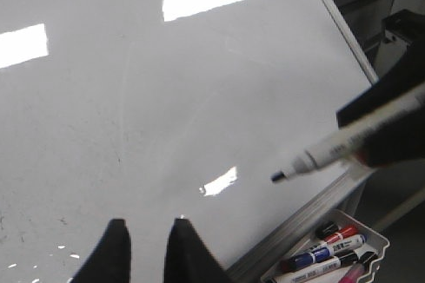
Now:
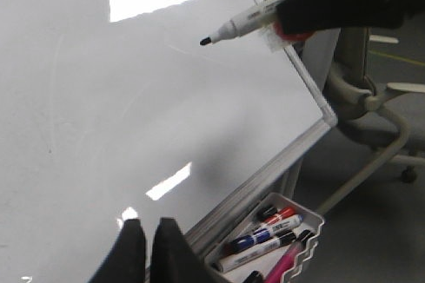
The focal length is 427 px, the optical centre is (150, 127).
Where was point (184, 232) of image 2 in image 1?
[246, 249]
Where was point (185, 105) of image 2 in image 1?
[252, 117]
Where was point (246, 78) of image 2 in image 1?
[315, 90]
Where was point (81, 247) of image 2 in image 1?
[146, 259]
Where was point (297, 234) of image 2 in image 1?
[359, 256]
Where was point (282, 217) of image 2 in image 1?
[344, 236]
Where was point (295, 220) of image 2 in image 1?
[357, 240]
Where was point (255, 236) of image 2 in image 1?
[313, 255]
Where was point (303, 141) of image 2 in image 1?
hidden
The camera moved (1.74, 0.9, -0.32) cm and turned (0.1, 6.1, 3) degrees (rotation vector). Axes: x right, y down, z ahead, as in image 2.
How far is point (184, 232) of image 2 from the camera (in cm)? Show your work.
Same point in image 1: (246, 249)
Lens distortion: small
With the camera's turn undone = (246, 249) rotated by (-0.1, -6.1, -3) degrees = (205, 244)
Parallax in x = 205 - 184 = 21 px
Pixels from centre = 205 - 150 = 55 px
Depth = (focal length · move right - pixels from centre · move ahead) / parallax = (427 · 1.74 - 55 · (-0.32)) / 21 = (742.98 - (-17.6)) / 21 = 760.58 / 21 = 36.2 cm
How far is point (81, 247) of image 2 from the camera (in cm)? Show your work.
Same point in image 1: (146, 259)
Lens distortion: small
With the camera's turn undone = (146, 259) rotated by (-0.1, -6.1, -3) degrees = (107, 262)
Parallax in x = 107 - 81 = 26 px
Pixels from centre = 107 - 150 = -43 px
Depth = (focal length · move right - pixels from centre · move ahead) / parallax = (427 · 1.74 - (-43) · (-0.32)) / 26 = (742.98 - 13.76) / 26 = 729.22 / 26 = 28.0 cm
